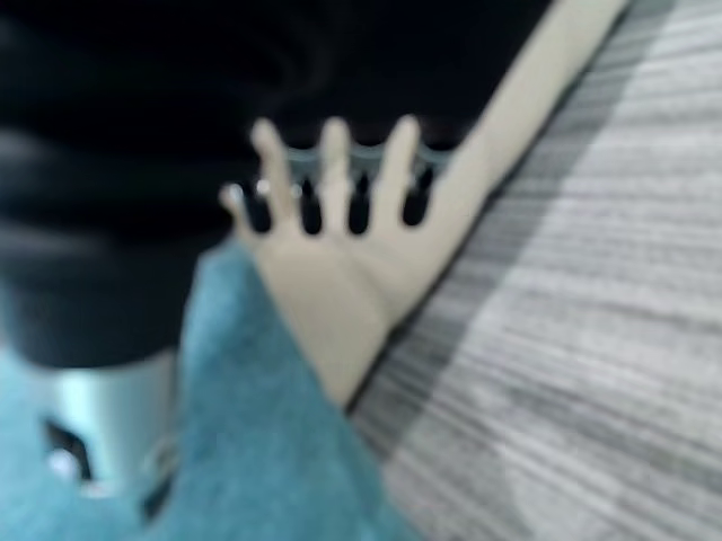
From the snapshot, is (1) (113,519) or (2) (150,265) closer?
(2) (150,265)

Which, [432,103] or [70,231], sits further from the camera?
[432,103]

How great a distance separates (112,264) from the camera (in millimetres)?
62

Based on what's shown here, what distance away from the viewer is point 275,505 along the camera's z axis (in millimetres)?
160

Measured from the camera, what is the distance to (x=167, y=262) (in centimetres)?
6.9

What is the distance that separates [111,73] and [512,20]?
0.066 metres

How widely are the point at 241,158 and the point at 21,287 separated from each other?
44 millimetres

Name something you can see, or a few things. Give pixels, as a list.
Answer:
- sofa (609, 237)

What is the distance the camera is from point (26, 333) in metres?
0.067

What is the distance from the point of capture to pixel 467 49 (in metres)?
0.068

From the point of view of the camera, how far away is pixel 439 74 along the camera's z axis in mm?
72

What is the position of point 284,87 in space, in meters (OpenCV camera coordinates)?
(-0.010, -0.034, 0.061)

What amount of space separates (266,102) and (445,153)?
6.2cm

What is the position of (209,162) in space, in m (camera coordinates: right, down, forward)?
(-0.023, -0.021, 0.061)

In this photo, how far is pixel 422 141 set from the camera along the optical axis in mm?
99

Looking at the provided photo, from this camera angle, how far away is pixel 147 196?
5.8 centimetres

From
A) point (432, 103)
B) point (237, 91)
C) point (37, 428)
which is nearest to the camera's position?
point (237, 91)
